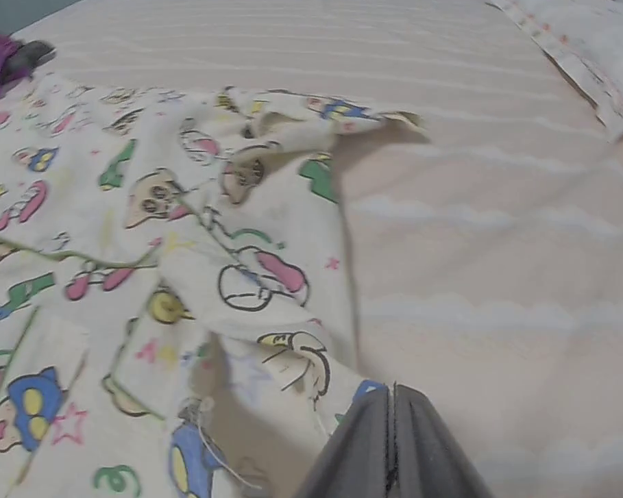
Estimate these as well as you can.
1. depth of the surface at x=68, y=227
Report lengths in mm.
226 mm.
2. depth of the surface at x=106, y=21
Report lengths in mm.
745 mm.
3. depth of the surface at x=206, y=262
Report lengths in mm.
148 mm.
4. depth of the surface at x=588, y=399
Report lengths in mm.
127 mm.
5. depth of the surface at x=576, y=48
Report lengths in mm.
361 mm.
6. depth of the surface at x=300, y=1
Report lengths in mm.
724 mm.
